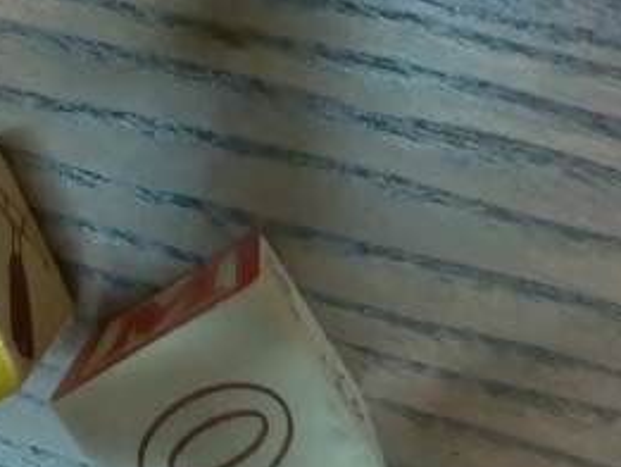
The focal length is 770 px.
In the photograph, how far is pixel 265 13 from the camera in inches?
4.34

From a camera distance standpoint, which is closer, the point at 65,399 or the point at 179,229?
the point at 65,399

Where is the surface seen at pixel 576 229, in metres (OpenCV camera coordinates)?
(0.039, -0.001, 0.120)

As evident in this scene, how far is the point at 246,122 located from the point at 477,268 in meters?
0.041

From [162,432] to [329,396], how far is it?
0.020 meters

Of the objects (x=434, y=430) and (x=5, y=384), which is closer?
(x=5, y=384)

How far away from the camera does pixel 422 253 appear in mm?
118

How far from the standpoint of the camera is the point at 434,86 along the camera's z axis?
11.4 cm

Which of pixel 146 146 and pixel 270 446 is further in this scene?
pixel 146 146

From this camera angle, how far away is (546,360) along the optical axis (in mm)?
123

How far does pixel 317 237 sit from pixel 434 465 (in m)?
0.041

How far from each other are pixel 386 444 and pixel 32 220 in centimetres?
6.5

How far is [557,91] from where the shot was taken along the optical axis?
11.6 centimetres

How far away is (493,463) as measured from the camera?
0.126 meters

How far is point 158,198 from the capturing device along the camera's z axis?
0.114 m

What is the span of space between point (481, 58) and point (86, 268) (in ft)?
0.215

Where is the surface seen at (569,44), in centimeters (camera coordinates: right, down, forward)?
(3.6, -2.7, 11.5)

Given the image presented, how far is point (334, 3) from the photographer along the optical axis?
11.1 cm

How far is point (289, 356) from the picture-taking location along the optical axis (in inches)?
3.47

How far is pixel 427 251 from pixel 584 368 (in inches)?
1.20

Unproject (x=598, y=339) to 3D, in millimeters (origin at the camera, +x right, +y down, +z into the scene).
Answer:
(43, 16, 123)
